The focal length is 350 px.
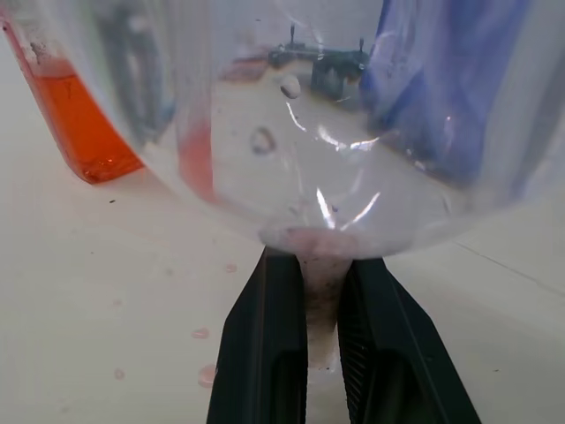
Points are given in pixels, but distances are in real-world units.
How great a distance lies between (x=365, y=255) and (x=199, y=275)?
0.316 ft

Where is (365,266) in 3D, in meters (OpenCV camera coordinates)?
(0.018, 0.011, 0.074)

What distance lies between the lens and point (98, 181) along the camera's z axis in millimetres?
200

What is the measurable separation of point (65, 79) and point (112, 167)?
0.051 meters

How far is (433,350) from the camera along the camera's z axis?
0.062 meters

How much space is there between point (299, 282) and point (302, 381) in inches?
0.73

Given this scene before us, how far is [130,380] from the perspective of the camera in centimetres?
11.9

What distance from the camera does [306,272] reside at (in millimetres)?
74

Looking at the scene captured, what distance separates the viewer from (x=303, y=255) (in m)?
0.073

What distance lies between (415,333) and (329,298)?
2.1 centimetres

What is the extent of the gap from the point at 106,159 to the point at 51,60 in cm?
5.4

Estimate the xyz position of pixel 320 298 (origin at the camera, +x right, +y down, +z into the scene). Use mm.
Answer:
(9, 19, 79)

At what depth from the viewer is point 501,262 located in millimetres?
163

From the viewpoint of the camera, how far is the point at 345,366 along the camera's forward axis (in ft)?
0.252

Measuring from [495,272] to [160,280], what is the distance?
15.2cm

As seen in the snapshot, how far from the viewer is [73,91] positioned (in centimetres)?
16.8

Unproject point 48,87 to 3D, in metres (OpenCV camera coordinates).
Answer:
(-0.110, -0.060, 0.164)

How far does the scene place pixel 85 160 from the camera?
188 millimetres
